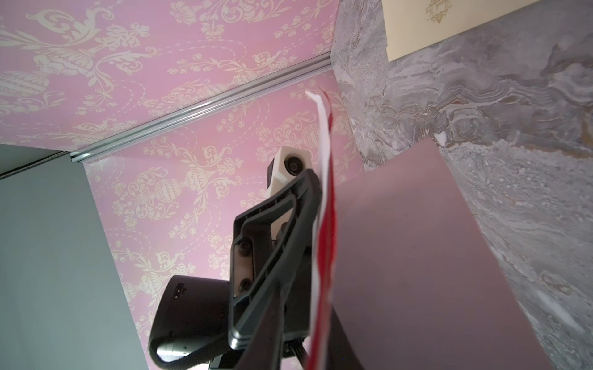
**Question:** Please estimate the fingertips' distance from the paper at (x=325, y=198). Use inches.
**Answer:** My estimate: 1.8 inches.

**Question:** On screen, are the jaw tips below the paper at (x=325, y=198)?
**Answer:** Yes.

